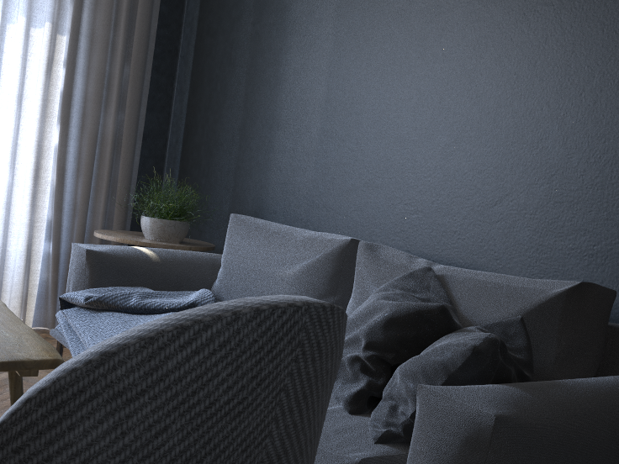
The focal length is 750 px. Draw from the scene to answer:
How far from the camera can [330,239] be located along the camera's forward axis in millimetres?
2657

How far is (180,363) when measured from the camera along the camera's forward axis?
0.66 meters

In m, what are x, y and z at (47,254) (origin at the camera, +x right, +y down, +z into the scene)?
(-1.43, 0.12, 4.03)

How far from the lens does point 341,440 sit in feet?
5.33

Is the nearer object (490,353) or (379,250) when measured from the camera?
(490,353)

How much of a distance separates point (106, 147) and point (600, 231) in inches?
111

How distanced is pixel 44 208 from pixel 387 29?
2.09 metres

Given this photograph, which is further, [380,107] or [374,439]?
[380,107]

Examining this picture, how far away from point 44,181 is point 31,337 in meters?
2.58

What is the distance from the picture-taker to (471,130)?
256 centimetres

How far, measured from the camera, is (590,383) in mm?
1605

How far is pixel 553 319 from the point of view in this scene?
187 cm

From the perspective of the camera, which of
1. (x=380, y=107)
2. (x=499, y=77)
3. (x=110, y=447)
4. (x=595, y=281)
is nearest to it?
(x=110, y=447)

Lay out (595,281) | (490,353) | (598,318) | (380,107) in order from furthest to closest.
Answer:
(380,107) → (595,281) → (598,318) → (490,353)

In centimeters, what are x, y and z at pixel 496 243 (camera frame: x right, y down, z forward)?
(61, 4, 243)

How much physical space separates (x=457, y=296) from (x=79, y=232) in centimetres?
262

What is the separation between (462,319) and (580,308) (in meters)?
0.30

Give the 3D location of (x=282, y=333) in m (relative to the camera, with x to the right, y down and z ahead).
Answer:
(-0.03, 0.10, 0.71)

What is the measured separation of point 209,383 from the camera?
68 centimetres

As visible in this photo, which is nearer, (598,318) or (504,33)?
(598,318)

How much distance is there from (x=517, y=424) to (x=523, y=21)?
154 centimetres

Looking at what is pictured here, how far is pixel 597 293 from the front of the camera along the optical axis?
1.87m

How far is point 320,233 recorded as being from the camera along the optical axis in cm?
278
